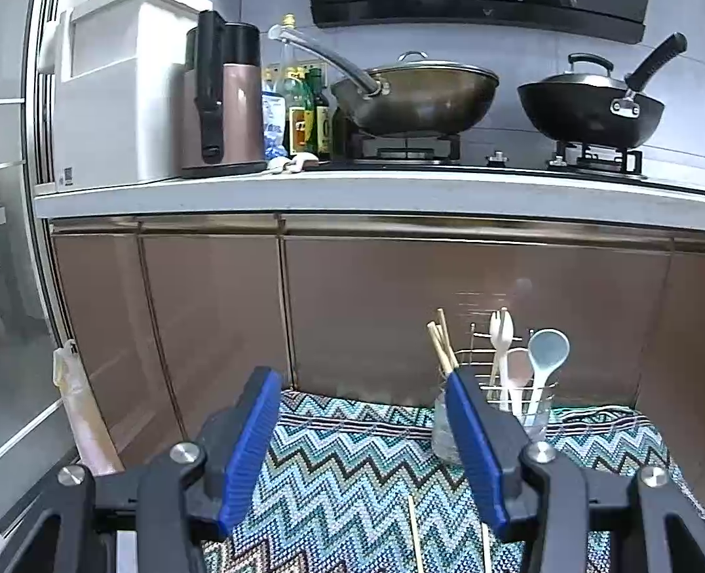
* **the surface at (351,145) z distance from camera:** 96 centimeters.
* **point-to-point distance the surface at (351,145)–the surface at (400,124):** 29 centimeters.
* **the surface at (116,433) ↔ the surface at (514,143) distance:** 124 centimeters.
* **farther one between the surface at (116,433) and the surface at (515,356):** The surface at (116,433).
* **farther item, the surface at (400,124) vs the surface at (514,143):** The surface at (514,143).
